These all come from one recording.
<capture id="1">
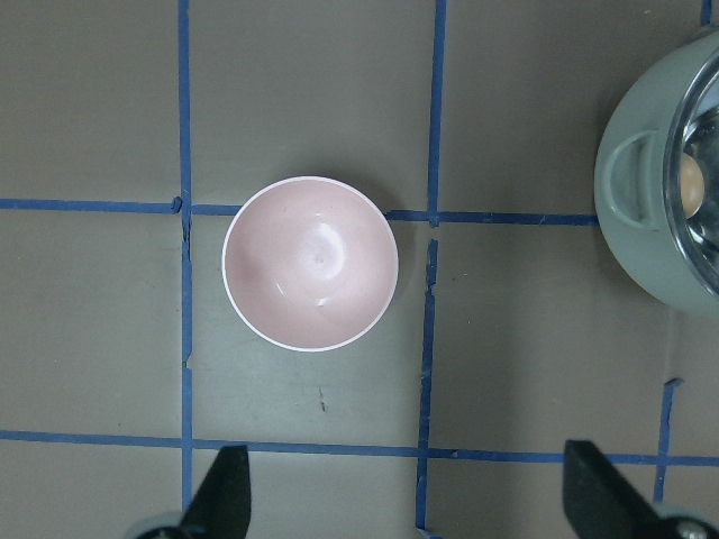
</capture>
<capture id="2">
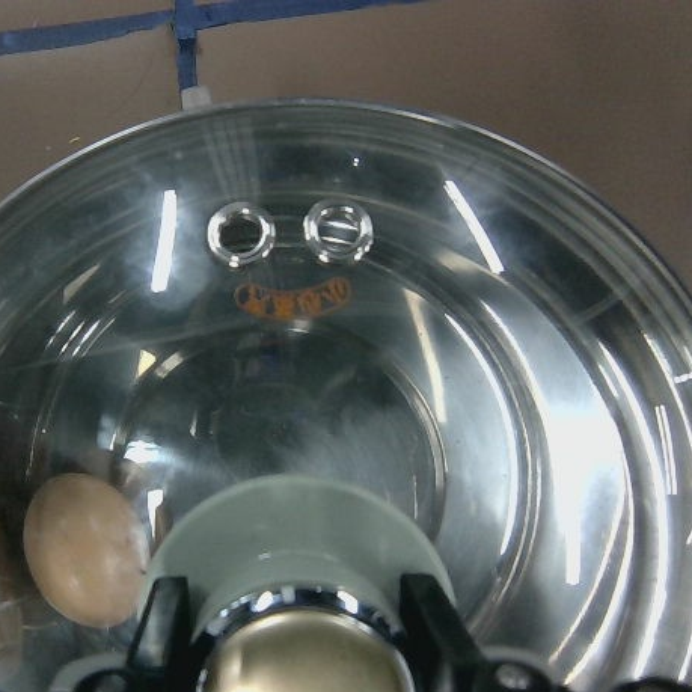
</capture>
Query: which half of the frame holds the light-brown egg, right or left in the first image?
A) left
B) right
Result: B) right
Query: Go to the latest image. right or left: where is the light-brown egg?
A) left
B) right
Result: A) left
